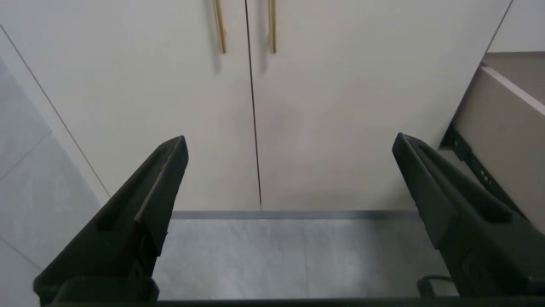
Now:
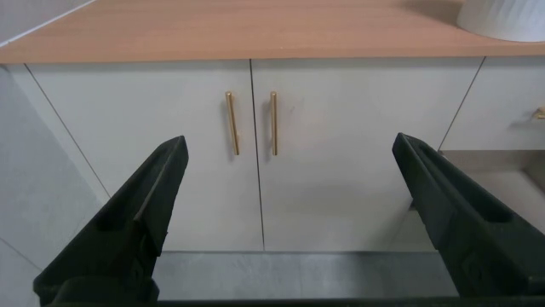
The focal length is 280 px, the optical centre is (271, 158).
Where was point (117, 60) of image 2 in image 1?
out of view
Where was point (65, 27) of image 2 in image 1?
out of view
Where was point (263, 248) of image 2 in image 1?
[260, 207]
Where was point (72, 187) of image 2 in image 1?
[18, 109]
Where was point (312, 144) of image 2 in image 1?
[320, 43]
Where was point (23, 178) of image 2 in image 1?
out of view
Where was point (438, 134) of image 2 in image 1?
[483, 26]
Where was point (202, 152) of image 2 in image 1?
[180, 57]
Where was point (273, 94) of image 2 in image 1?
out of view
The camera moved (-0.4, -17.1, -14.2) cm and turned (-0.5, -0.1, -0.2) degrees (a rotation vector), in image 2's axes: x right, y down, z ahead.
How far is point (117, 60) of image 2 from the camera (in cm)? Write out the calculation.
In image 1: out of view, so can't triangulate
Estimated depth ≈ 48.0 cm
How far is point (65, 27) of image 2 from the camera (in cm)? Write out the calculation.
In image 1: out of view, so can't triangulate
Estimated depth ≈ 58.5 cm
